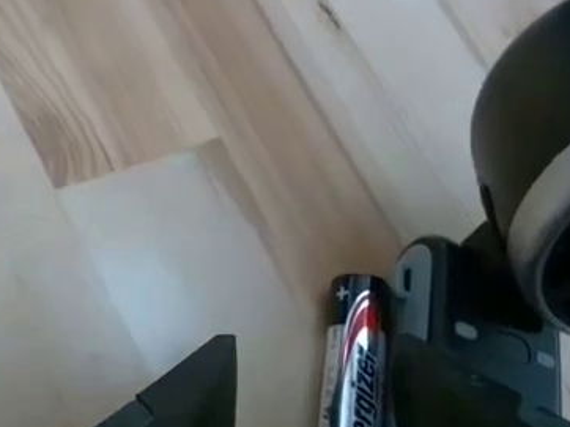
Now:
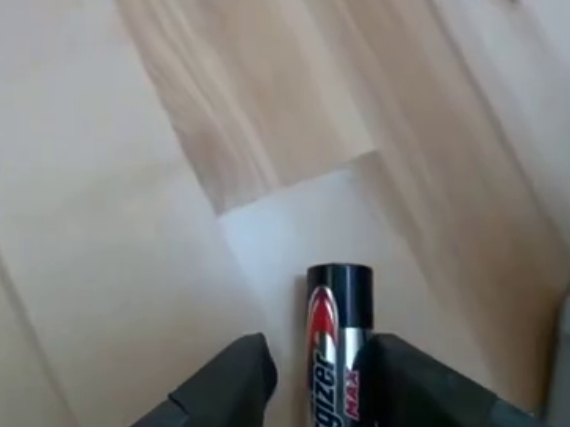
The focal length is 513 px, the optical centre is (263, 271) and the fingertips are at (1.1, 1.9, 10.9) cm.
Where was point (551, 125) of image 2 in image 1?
[377, 131]
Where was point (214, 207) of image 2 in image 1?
[54, 180]
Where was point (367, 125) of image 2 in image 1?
[210, 116]
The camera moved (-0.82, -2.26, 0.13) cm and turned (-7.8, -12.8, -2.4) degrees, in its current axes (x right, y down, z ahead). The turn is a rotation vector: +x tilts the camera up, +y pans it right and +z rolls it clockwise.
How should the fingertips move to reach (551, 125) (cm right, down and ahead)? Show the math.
Same point in image 1: (377, 131)
Lens distortion: small
Without the rotation = (377, 131) rotated by (7.8, 12.8, 2.4) degrees = (524, 45)
Parallax in y = 45 - 125 = -80 px
Pixels from centre = 45 - 271 = -226 px
Depth = (focal length * move down - pixels from centre * move ahead) / parallax = (513 * (-2.26) - (-226) * 0.13) / (-80) = (-1159.38 - (-29.38)) / (-80) = -1130 / (-80) = 14.1 cm
Right of the camera = (x - centre x) * depth / focal length = (551 - 263) * 14.1 / 513 = 7.9 cm
Down from the camera = (y - centre y) * depth / focal length = (125 - 271) * 14.1 / 513 = -4.0 cm
From the fingertips = (right, down, depth) - fingertips = (7.9, -4.0, 14.1) - (1.1, 1.9, 10.9) = (6.8, -5.9, 3.2) cm
Is that point where the fingertips would close? no
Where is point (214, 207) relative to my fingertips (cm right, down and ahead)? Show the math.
Same point in image 1: (54, 180)
Lens distortion: small
Without the rotation = (54, 180) rotated by (7.8, 12.8, 2.4) degrees = (179, 107)
Parallax in y = 107 - 207 = -100 px
Pixels from centre = 107 - 271 = -164 px
Depth = (focal length * move down - pixels from centre * move ahead) / parallax = (513 * (-2.26) - (-164) * 0.13) / (-100) = (-1159.38 - (-21.32)) / (-100) = -1138.06 / (-100) = 11.4 cm
Right of the camera = (x - centre x) * depth / focal length = (214 - 263) * 11.4 / 513 = -1.1 cm
Down from the camera = (y - centre y) * depth / focal length = (207 - 271) * 11.4 / 513 = -1.4 cm
From the fingertips = (right, down, depth) - fingertips = (-1.1, -1.4, 11.4) - (1.1, 1.9, 10.9) = (-2.2, -3.3, 0.5) cm
Is that point where the fingertips would close? no
